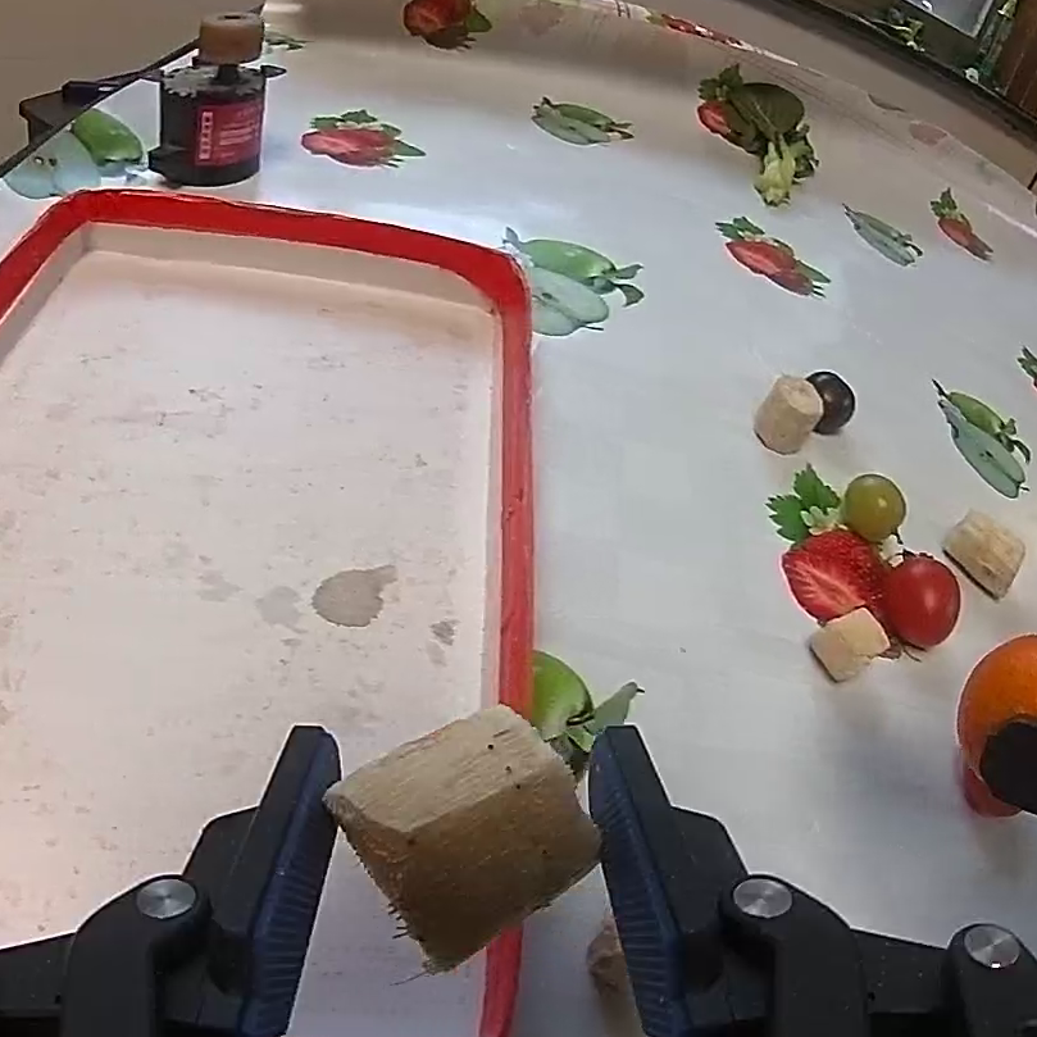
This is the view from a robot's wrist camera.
Which statement about distance from the camera is true: the wood block near 469,823 is nearer or the red tomato near 924,597 is nearer? The wood block is nearer
Would it be a mistake to describe the wood block near 469,823 as being to the left of the red tomato near 924,597 in this photo? No
Suppose the wood block near 469,823 were placed in the red tomato near 924,597's spot. Would it appear smaller in the camera image than it does now? Yes
Suppose the wood block near 469,823 leans over sideways onto the red tomato near 924,597. Which side of the wood block near 469,823 should be propped, right or left, camera's view? Right
